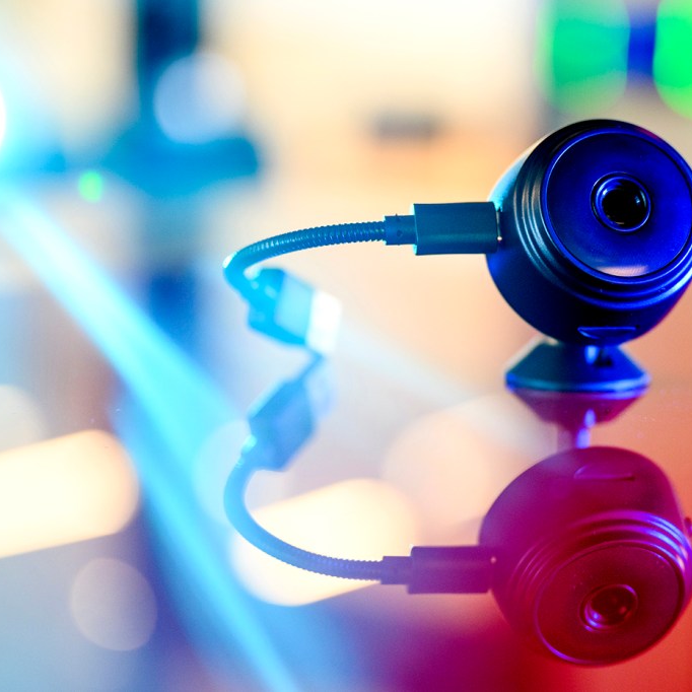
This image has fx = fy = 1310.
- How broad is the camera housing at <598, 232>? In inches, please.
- About 1.7 inches, judging by the image.
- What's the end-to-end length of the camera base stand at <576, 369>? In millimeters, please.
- That's around 29 millimeters.
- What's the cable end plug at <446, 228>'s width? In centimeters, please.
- It measures about 1.0 centimeters.
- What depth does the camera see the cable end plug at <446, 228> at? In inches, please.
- 9.8 inches, roughly.
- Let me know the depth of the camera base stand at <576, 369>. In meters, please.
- 0.268 meters.
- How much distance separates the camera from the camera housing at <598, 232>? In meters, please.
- About 0.238 meters from the camera.
